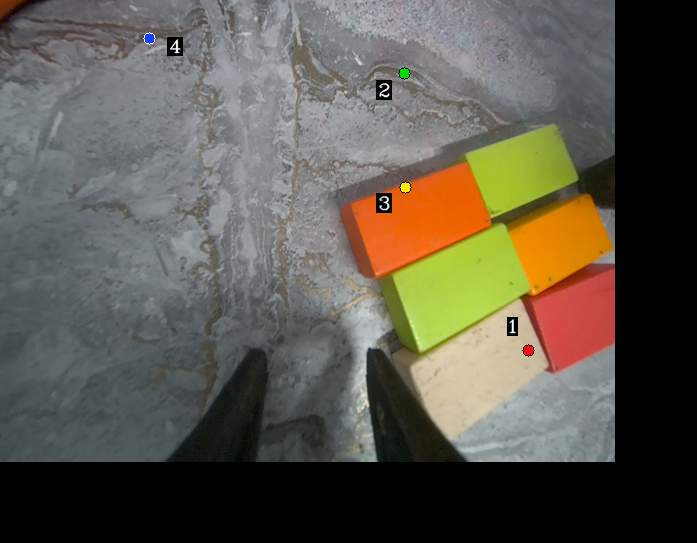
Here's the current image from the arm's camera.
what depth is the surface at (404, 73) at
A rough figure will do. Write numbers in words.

Twelve centimetres.

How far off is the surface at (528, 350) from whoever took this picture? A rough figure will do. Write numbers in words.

Ten centimetres.

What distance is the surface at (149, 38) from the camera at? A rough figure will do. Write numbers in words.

Ten centimetres.

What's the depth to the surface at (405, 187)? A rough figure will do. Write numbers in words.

Ten centimetres.

